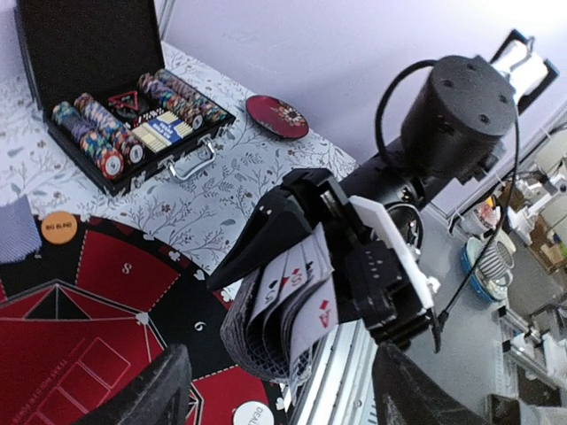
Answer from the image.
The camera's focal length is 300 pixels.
Prompt: What's the camera-distance offset of pixel (369, 59) beyond pixel (226, 267), in centimetres? Return JSON.
Response: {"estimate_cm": 45.5}

Prompt: Which is nearest the camera out of pixel (277, 276) and pixel (425, 41)? Return JSON.
Response: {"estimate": "pixel (277, 276)"}

Prompt: closer to camera: pixel (503, 85) or pixel (480, 208)? Return JSON.
Response: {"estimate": "pixel (503, 85)"}

Prompt: Estimate depth: pixel (508, 88). [centimetres] Return JSON.
Response: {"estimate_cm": 13.8}

